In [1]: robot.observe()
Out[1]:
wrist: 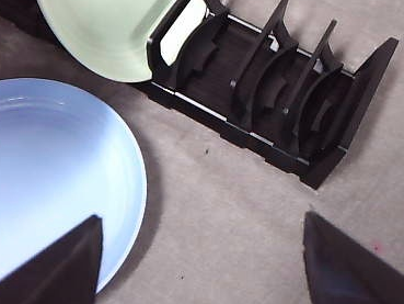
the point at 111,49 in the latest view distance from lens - 41 centimetres
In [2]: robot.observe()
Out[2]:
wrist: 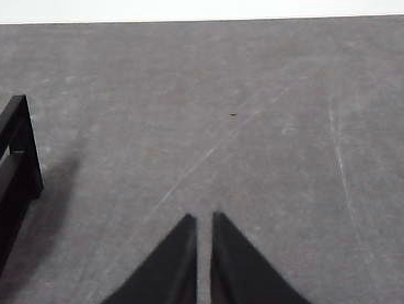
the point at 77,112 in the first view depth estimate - 42 centimetres
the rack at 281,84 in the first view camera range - 45 centimetres
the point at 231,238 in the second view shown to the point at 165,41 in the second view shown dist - 57 centimetres
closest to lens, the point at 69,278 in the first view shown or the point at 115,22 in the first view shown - The point at 69,278 in the first view shown
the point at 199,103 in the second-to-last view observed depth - 43 centimetres
